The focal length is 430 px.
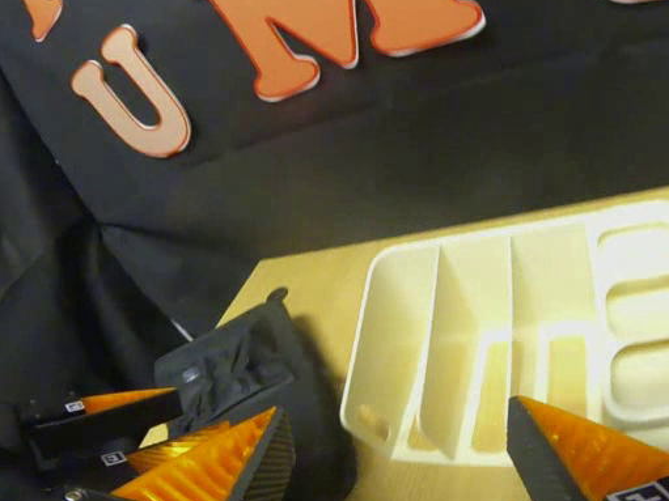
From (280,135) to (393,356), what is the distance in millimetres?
436

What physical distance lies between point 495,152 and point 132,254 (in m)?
1.004

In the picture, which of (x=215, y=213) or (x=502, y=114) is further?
(x=215, y=213)

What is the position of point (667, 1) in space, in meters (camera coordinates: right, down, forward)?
(0.388, -0.340, 0.294)

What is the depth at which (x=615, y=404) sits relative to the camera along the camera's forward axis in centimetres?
23.8

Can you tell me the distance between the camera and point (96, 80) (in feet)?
2.193

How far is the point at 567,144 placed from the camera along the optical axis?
536 millimetres

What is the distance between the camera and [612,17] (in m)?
0.348

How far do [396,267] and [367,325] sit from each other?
0.089 meters

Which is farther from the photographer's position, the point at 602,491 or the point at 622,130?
the point at 622,130

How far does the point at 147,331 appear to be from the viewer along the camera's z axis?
115.3cm

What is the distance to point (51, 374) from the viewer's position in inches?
33.45

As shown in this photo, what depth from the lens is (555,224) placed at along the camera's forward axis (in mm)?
385

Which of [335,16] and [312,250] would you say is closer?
[335,16]

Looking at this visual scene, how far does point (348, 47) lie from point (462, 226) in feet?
1.388

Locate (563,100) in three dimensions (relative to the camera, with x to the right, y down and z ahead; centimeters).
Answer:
(30.7, -23.2, 47.6)

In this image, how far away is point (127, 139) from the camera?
77.9cm

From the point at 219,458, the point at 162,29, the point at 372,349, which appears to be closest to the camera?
the point at 219,458

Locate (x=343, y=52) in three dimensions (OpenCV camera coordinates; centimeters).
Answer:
(0.7, -30.3, 51.4)

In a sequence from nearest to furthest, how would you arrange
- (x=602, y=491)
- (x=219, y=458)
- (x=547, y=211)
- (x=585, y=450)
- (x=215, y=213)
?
(x=602, y=491) < (x=585, y=450) < (x=219, y=458) < (x=547, y=211) < (x=215, y=213)

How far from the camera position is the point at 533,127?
53.1 centimetres

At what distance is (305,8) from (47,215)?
86.5 cm

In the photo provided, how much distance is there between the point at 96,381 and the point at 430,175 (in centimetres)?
102.3
